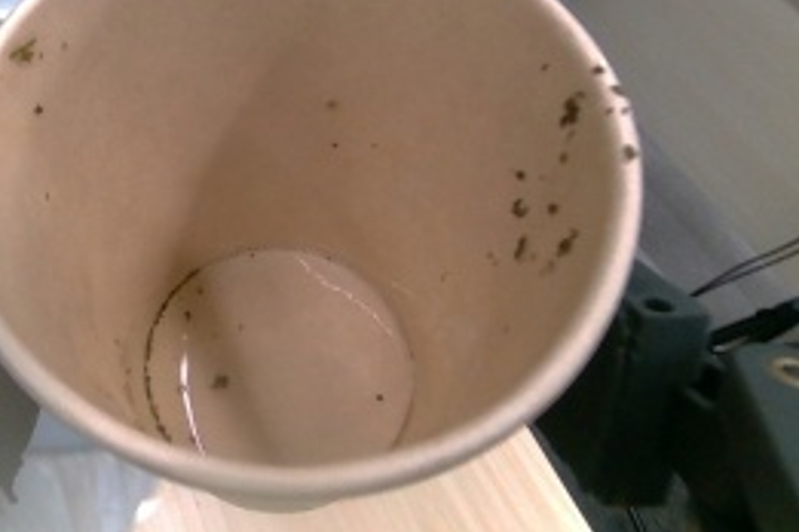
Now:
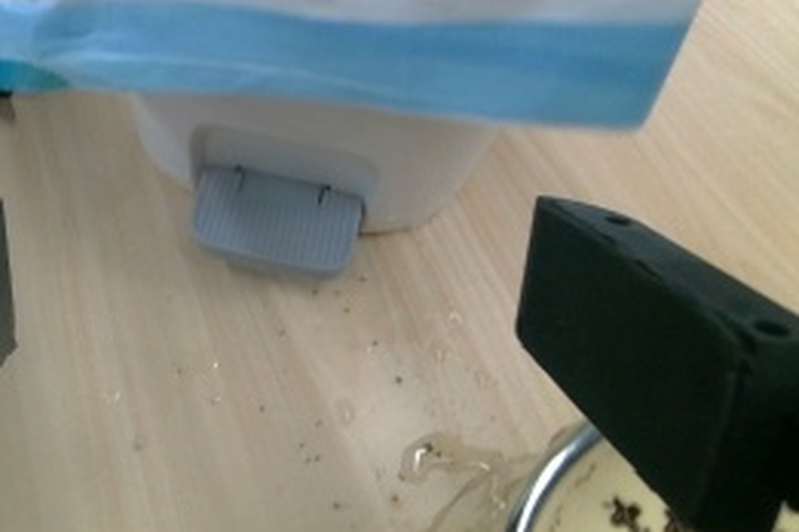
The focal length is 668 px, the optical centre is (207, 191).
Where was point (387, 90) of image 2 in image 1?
out of view
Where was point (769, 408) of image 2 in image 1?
on the gripper
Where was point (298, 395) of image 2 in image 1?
out of view
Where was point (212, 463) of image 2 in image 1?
out of view
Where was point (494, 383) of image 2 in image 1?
out of view
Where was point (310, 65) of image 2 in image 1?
out of view
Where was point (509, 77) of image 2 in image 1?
out of view
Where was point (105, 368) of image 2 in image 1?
out of view
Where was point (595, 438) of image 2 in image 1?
out of view
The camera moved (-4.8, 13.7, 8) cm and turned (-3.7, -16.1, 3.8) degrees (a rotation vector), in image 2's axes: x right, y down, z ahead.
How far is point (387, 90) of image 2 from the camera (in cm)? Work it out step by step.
Same point in image 1: out of view, so can't triangulate
Depth ≈ 13.2 cm
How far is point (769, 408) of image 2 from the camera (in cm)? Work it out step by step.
Same point in image 1: it moves with the camera, so can't triangulate
Depth ≈ 6.2 cm
